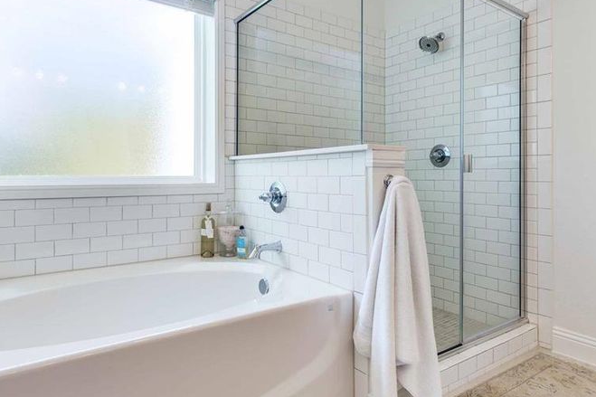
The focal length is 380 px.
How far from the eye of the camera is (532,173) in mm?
2267

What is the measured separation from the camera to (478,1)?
216 centimetres

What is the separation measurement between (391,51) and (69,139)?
1.91 m

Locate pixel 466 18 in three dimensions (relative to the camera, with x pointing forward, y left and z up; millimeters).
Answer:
(2160, -982, 1057)

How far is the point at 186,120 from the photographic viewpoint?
2.30 metres

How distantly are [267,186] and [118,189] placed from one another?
31.3 inches

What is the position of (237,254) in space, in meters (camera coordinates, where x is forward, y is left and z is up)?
(2.21, 0.36, -0.32)

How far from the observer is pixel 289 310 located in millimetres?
1410

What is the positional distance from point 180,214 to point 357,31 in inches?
59.7

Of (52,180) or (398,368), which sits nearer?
(398,368)

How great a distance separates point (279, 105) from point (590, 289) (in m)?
2.01

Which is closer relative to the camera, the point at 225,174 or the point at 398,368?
the point at 398,368

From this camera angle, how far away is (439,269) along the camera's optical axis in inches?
84.0

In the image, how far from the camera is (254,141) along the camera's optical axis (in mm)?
2381

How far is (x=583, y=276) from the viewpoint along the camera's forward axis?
6.75 ft

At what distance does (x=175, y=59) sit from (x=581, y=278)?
2.61 meters

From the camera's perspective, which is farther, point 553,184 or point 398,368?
point 553,184

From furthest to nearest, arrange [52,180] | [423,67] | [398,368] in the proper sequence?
[423,67] → [52,180] → [398,368]

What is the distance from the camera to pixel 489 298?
2282mm

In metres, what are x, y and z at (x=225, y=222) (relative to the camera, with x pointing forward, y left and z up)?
(2.32, 0.45, -0.15)

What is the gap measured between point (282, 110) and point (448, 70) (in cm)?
103

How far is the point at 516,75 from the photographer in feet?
7.49

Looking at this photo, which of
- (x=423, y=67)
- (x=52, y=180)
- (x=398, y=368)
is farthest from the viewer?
(x=423, y=67)
